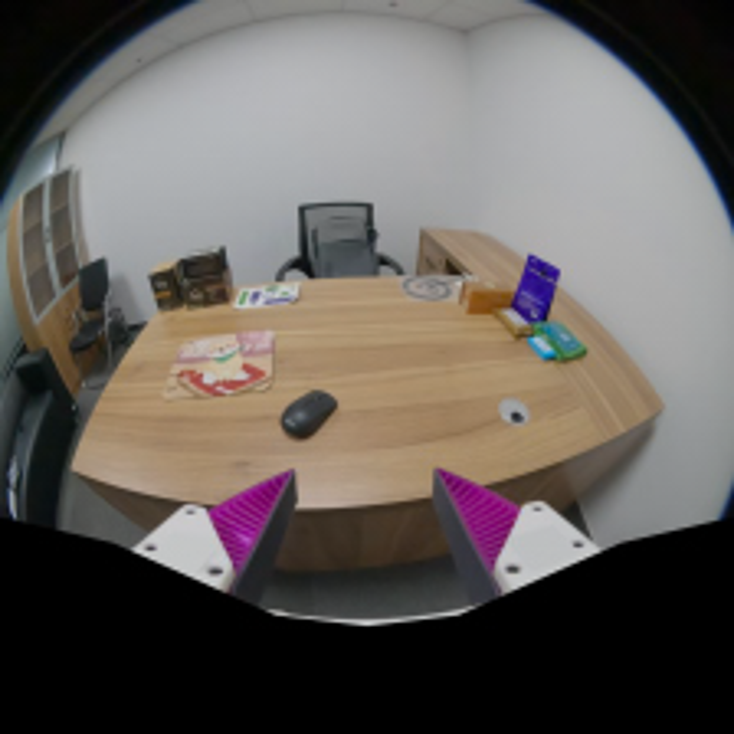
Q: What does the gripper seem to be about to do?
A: Possibly pick up the computer mouse
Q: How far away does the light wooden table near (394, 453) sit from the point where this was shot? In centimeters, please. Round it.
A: 44 centimeters
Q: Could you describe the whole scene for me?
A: A two-fingered gripper with magenta ridged pads faces a curved wooden desk in an office with plain pale walls. Various items are spread over the desk, including dark boxes, an illustrated mat and a few colourful packets. There are chairs behind and to the left of the desk, and a cabinet with glass doors stands on the left.
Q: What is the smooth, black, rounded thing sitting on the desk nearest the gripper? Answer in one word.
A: Mouse
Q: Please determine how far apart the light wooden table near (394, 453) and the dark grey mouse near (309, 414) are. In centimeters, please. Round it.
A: 15 centimeters
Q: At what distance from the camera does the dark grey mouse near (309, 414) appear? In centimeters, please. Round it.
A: 46 centimeters
